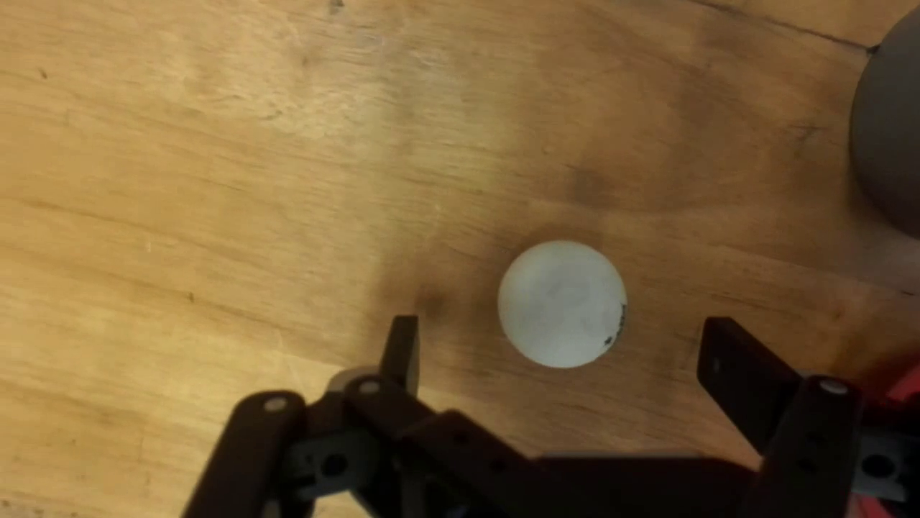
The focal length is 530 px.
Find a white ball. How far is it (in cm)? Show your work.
Pixel: (560, 292)
Edge pixels: (498, 304), (626, 304)
Apparent size = 626 − 498 = 128 px
True size ≈ 3.9 cm
Distance = focal length × true size / apparent size = 530 × 3.9 / 128 = 16.1 cm
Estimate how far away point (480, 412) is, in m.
0.193
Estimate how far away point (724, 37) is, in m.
0.177
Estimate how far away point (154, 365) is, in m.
0.191
